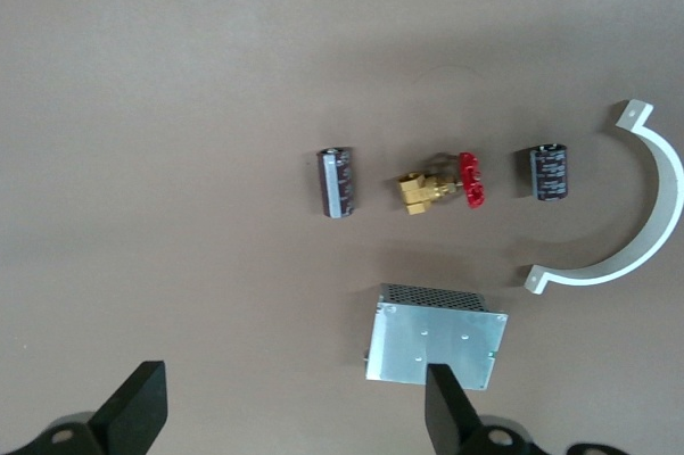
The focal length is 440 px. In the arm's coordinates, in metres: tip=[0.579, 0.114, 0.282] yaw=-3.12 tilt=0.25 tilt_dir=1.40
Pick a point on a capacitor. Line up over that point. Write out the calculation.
Capacitor: at (336, 171)
Spot straight below the gripper: (324, 195)
Offset right in the image ~ 0.012 m
Offset up in the image ~ 0.024 m
Image right, in the arm's axes = (cos(yaw), sin(yaw)) = (cos(-3.12), sin(-3.12)) = (-1.000, -0.022)
Image up, in the arm's axes = (-sin(yaw), cos(yaw)) = (0.022, -1.000)
Move = offset right * image right + offset up * image up = 0.012 * (-1.000, -0.022) + 0.024 * (0.022, -1.000) = (-0.011, -0.024) m
Goal = tip + move = (0.579, 0.114) + (-0.011, -0.024) = (0.568, 0.090) m
Length of the move = sqrt((-0.011)**2 + (-0.024)**2) = 0.026 m
Lined up before moving (within 0.02 m)? 0.026 >= 0.02, so no
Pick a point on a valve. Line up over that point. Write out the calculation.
Valve: at (422, 188)
Spot straight below the gripper: (324, 195)
Offset right in the image ~ 0.091 m
Offset up in the image ~ 0.005 m
Image right, in the arm's axes = (cos(yaw), sin(yaw)) = (cos(-3.12), sin(-3.12)) = (-1.000, -0.022)
Image up, in the arm's axes = (-sin(yaw), cos(yaw)) = (0.022, -1.000)
Move = offset right * image right + offset up * image up = 0.091 * (-1.000, -0.022) + 0.005 * (0.022, -1.000) = (-0.091, -0.007) m
Goal = tip + move = (0.579, 0.114) + (-0.091, -0.007) = (0.488, 0.107) m
Length of the move = sqrt((-0.091)**2 + (-0.007)**2) = 0.091 m
Lined up before moving (within 0.02 m)? 0.091 >= 0.02, so no
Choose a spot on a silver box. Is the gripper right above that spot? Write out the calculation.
Silver box: at (425, 327)
Spot straight below the gripper: (324, 195)
Offset right in the image ~ 0.099 m
Offset up in the image ~ -0.137 m
Image right, in the arm's axes = (cos(yaw), sin(yaw)) = (cos(-3.12), sin(-3.12)) = (-1.000, -0.022)
Image up, in the arm's axes = (-sin(yaw), cos(yaw)) = (0.022, -1.000)
Move = offset right * image right + offset up * image up = 0.099 * (-1.000, -0.022) + (-0.137) * (0.022, -1.000) = (-0.102, 0.135) m
Goal = tip + move = (0.579, 0.114) + (-0.102, 0.135) = (0.477, 0.249) m
Length of the move = sqrt((-0.102)**2 + 0.135**2) = 0.169 m
Lined up (within 0.02 m)? 0.169 >= 0.02, so no
